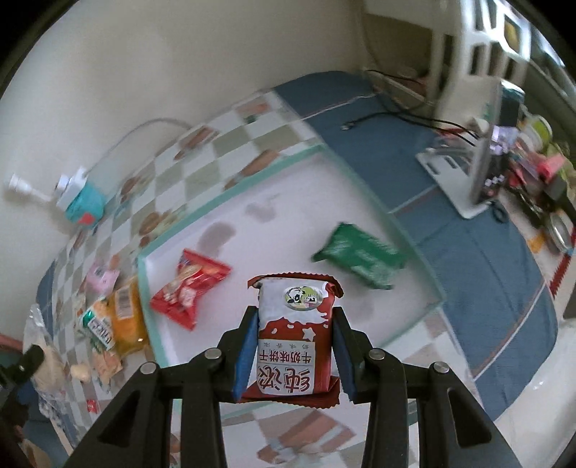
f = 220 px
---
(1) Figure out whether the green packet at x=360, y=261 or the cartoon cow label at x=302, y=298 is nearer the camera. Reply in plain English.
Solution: The cartoon cow label, it seems.
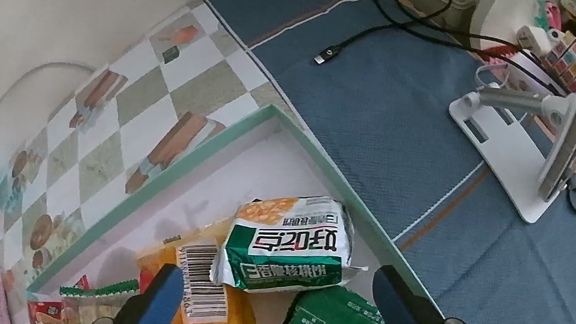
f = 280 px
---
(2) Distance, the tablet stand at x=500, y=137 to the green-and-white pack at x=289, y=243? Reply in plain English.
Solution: Looks like 18.4 cm.
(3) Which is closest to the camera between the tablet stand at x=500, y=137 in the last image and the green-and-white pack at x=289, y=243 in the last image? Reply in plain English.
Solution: Going with the green-and-white pack.
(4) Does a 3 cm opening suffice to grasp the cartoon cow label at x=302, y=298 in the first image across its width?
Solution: Yes
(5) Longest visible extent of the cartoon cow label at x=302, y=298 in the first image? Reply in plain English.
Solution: I make the cartoon cow label at x=302, y=298 in the first image about 1.9 cm.
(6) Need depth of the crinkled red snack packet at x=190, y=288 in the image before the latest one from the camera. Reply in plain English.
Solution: Looks like 20.9 cm.
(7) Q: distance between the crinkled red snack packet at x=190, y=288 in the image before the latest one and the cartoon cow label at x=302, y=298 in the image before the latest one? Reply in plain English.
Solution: Estimated: 14.9 cm.
